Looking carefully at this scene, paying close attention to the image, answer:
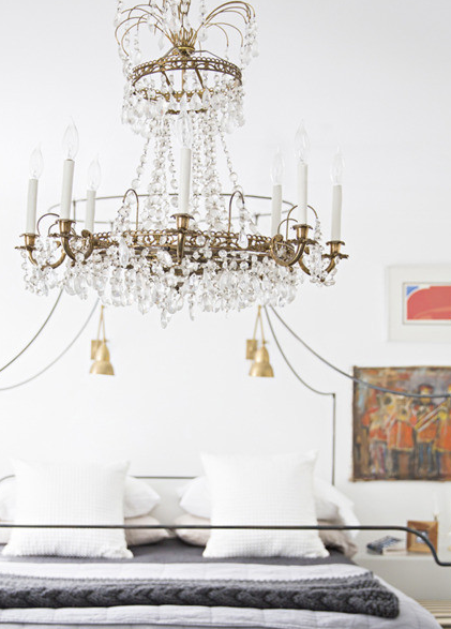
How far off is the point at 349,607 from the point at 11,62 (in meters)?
2.15

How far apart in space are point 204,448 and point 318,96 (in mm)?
2439

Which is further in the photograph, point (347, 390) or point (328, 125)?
point (347, 390)

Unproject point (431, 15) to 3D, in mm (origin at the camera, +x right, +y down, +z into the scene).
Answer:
(550, -801, 2429)

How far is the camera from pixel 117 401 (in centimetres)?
491

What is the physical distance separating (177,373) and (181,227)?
114 inches

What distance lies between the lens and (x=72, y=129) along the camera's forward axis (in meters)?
2.32

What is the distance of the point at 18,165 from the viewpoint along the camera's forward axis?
4.02 m

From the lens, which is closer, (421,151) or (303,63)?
(303,63)

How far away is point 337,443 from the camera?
196 inches

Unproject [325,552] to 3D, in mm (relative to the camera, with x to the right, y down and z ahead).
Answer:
(483, 1151, 4103)

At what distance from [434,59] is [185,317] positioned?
2.52m

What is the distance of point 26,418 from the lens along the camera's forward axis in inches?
191

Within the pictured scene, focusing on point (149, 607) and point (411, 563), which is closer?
point (149, 607)

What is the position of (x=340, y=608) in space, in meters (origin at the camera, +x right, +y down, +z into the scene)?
(0.41, 1.04, 2.98)

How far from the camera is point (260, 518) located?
4180 millimetres

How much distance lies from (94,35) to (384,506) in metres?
3.35

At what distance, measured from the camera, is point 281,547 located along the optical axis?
408 centimetres

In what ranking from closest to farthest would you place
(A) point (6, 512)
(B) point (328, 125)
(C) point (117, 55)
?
(C) point (117, 55)
(B) point (328, 125)
(A) point (6, 512)

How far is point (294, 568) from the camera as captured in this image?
144 inches

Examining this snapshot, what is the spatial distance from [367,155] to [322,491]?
1.79 meters

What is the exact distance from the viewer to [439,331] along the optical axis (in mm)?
5058

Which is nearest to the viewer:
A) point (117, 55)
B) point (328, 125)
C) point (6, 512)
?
point (117, 55)
